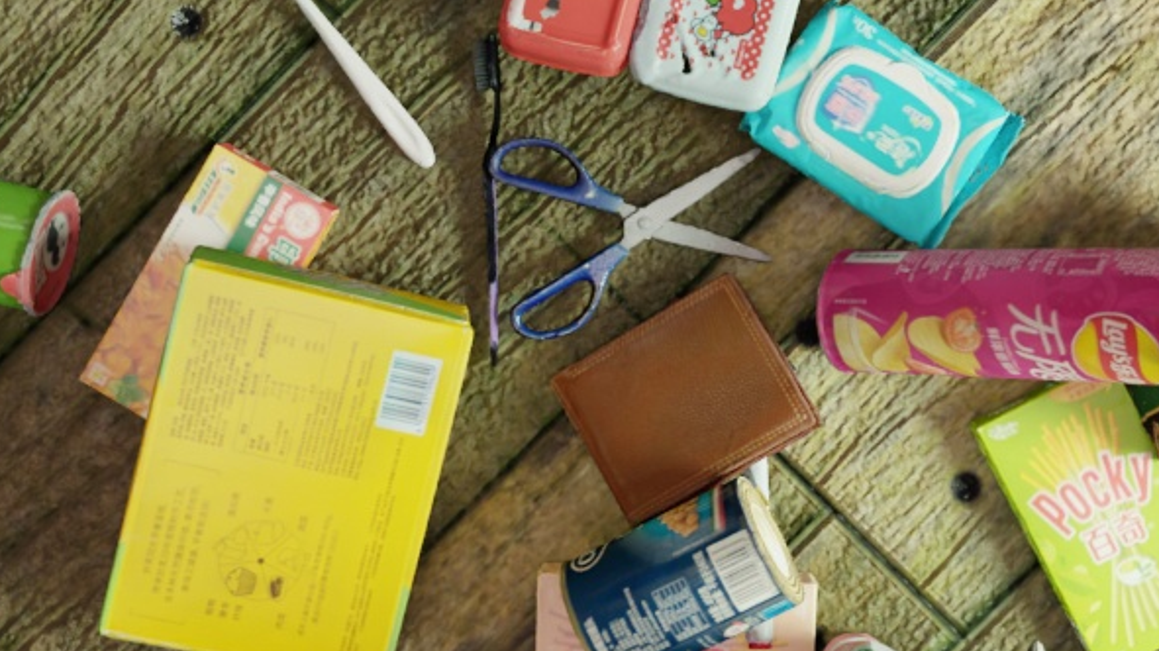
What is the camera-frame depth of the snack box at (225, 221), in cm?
101.4
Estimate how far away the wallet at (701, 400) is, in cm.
99.4
